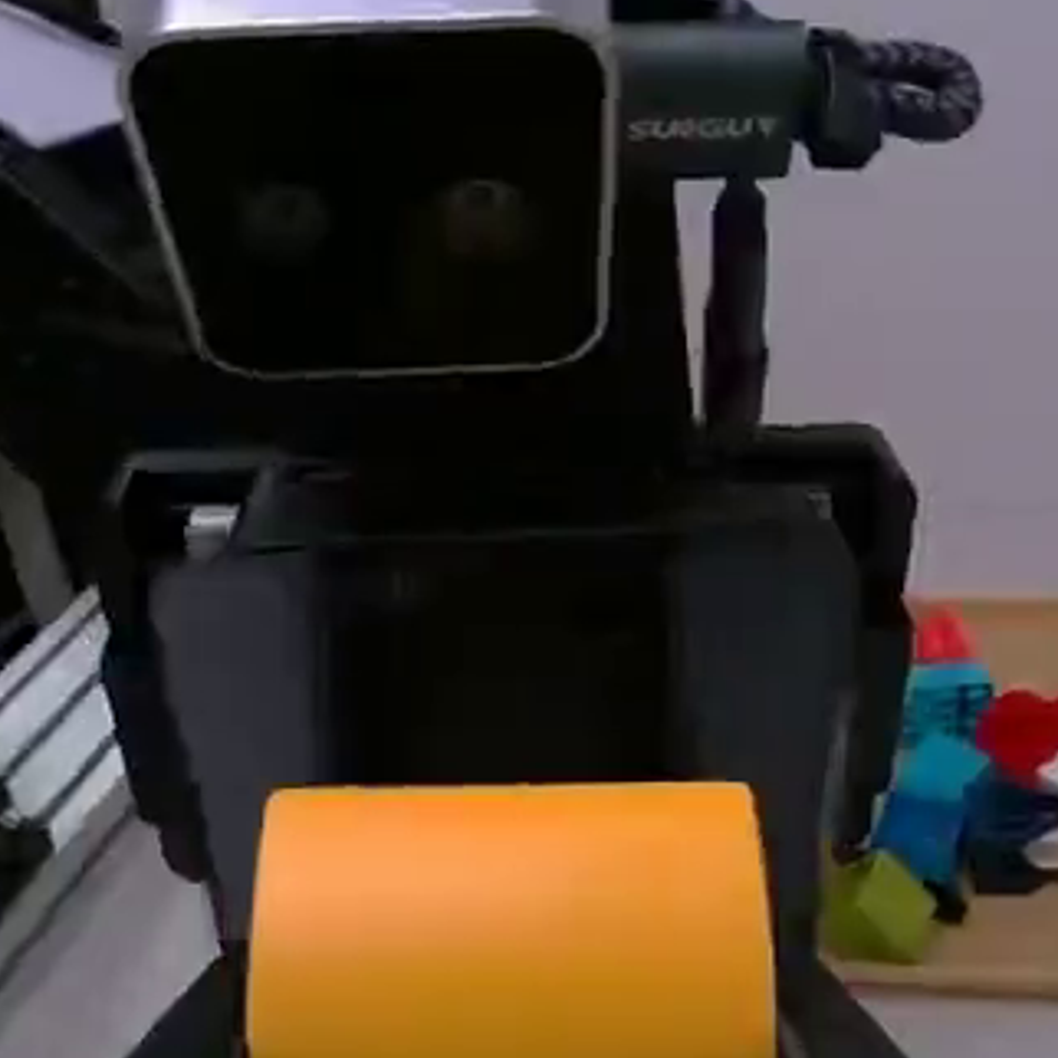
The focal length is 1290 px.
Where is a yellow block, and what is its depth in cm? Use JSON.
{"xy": [510, 1010], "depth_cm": 7.8}
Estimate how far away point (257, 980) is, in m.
0.080
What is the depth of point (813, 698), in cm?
13.3
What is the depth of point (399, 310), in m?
0.130
